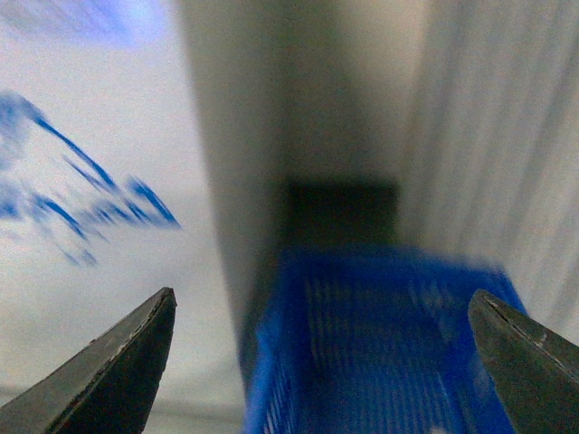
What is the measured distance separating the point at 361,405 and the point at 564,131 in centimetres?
50.9

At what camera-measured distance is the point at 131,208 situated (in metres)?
0.325

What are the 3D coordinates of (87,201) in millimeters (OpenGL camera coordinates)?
(-182, 18, -322)

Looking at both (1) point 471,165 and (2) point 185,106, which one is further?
(1) point 471,165

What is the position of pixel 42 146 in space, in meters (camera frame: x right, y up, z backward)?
(-0.202, 0.062, -0.291)

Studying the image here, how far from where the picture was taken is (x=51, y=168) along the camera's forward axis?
30.2 centimetres

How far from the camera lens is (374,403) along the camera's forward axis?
24.54 inches

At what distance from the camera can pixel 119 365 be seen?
7.3 cm

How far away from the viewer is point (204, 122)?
0.925 feet

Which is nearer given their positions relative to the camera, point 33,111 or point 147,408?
point 147,408

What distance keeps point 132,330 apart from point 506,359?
0.088 m

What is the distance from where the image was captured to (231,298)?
405mm

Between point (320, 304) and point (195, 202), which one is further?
point (320, 304)

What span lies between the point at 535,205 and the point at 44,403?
537mm

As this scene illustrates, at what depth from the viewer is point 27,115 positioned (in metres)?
0.277

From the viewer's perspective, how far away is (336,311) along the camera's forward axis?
2.091 feet

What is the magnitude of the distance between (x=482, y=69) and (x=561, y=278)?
31.3 centimetres
